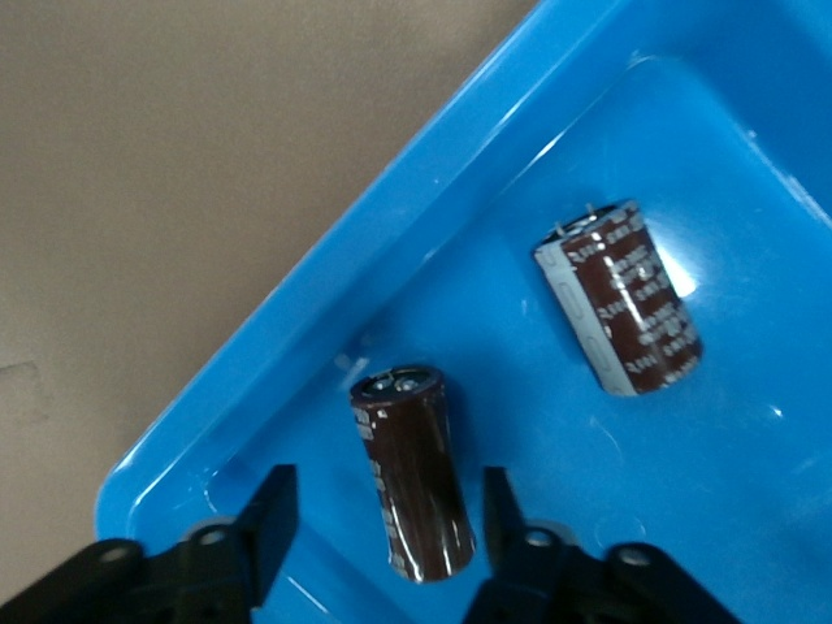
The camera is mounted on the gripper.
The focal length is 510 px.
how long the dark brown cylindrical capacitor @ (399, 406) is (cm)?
6 cm
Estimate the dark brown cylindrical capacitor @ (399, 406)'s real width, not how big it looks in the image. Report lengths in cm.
2 cm
